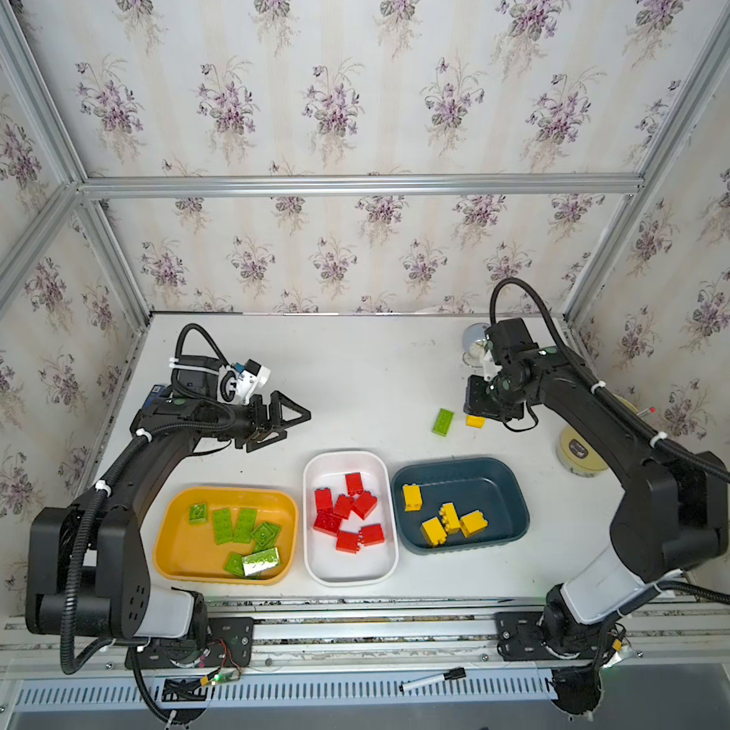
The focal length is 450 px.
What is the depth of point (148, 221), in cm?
111.2
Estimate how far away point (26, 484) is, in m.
0.824
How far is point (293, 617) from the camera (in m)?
0.776
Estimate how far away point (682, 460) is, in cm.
47.4
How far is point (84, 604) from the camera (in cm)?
42.2
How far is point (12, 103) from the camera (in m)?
0.790
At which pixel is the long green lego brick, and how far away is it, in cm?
(223, 518), 86.6 cm
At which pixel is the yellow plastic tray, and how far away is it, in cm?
(186, 550), 83.3 cm
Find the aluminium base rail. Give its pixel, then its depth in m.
(414, 661), 0.733 m
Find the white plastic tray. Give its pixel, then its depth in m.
(350, 495), 0.899 m
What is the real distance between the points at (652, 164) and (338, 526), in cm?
97.8
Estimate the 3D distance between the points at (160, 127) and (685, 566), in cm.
112.6
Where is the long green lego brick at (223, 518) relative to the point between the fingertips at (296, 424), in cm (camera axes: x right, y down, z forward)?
-14.5, 18.7, 5.0
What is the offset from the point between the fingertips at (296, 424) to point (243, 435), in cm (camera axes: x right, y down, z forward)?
-7.9, 0.9, -7.3
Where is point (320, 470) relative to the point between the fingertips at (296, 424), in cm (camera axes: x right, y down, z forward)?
3.9, 10.4, 8.2
